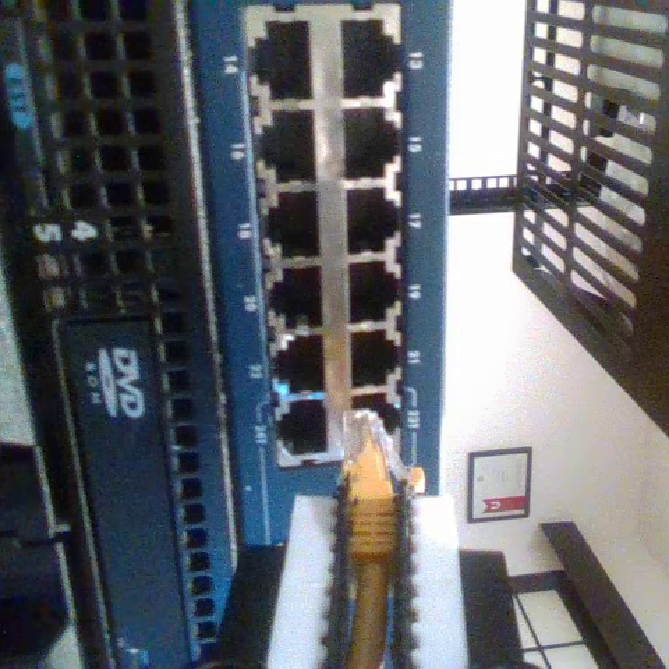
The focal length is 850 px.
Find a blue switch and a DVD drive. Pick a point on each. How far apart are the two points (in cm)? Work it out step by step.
Blue switch: pixel (418, 211), depth ≈ 16.1 cm
DVD drive: pixel (134, 460), depth ≈ 15.6 cm
Difference across the image ≈ 7.0 cm
Depth difference = 16.1 - 15.6 = 0.5 cm
Distance = √(difference across the image² + depth difference²) = √(7.0² + 0.5²) = 7.0 cm
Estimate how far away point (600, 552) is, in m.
4.354
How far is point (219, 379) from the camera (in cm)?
15.9
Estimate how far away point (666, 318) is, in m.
0.409
